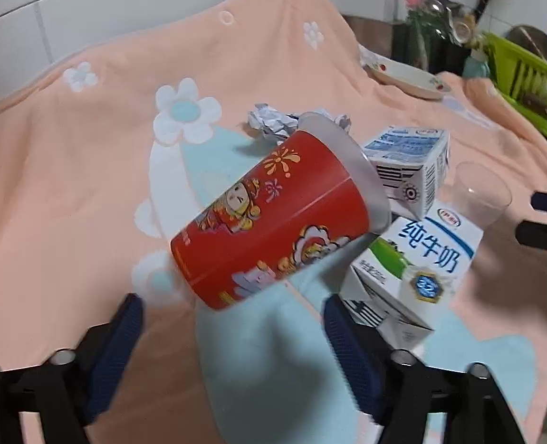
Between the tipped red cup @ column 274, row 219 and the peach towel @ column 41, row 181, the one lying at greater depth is the peach towel.
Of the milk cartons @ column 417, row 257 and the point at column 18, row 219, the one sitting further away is the point at column 18, row 219.
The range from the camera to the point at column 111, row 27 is 243 millimetres.
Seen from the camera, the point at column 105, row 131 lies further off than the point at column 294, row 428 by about 126 millimetres.
